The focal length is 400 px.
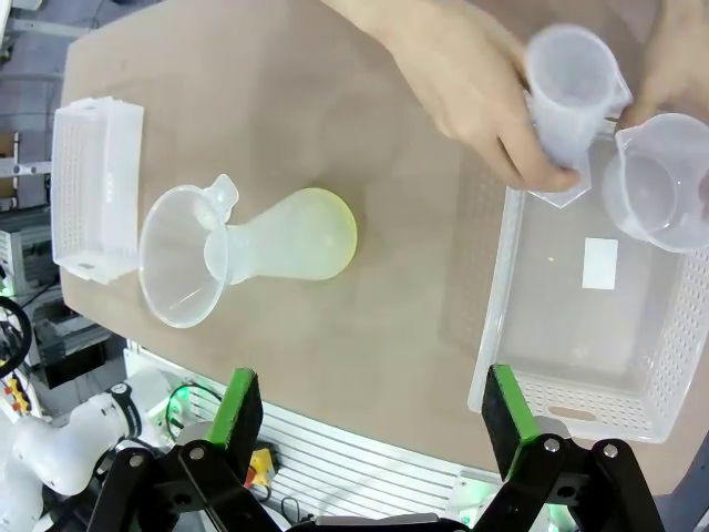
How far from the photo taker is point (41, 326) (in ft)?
5.584

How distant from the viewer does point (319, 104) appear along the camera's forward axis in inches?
17.15

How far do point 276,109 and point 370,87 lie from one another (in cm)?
12.3

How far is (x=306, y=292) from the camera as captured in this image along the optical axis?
0.490m

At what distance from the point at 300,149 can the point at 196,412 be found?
2.171ft

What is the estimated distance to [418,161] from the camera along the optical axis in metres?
0.408

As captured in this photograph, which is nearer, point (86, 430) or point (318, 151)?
point (318, 151)

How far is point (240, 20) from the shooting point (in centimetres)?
45.2

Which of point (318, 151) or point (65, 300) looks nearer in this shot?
point (318, 151)

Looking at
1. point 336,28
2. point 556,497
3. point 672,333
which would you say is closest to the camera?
point 556,497

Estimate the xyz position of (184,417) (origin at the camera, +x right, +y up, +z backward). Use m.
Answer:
(-0.392, -0.330, -0.823)

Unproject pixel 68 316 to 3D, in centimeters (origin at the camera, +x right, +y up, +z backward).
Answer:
(-164.2, -24.9, -187.6)

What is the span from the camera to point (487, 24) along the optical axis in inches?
7.66

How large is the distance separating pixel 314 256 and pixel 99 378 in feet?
8.676

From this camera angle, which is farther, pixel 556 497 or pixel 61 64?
pixel 61 64

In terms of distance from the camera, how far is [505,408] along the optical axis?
12.0cm

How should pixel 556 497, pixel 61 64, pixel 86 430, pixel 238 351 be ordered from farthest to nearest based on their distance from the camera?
pixel 61 64 > pixel 86 430 > pixel 238 351 > pixel 556 497

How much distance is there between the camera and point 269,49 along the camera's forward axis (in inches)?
17.50

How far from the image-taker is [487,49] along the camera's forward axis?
0.193 metres

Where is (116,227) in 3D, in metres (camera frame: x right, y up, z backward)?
(-0.376, 0.071, -0.555)

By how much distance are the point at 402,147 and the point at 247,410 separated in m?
0.345

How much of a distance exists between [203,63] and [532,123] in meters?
0.471

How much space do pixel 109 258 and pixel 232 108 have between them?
11.90 inches
